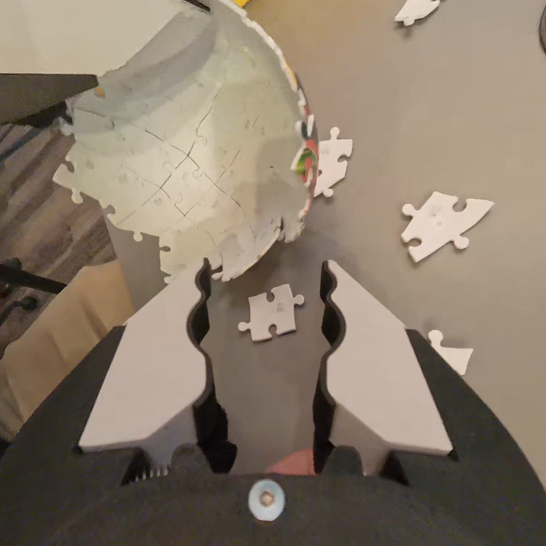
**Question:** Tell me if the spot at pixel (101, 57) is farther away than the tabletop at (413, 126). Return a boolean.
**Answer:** False

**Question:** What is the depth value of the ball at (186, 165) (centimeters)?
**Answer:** 19.7 centimeters

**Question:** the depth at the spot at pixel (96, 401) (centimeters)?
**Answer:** 6.6 centimeters

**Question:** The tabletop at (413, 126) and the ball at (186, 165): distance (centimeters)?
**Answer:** 13.5 centimeters

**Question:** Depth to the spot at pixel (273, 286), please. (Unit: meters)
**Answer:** 0.180 meters

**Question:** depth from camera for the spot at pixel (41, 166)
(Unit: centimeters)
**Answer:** 201.4 centimeters

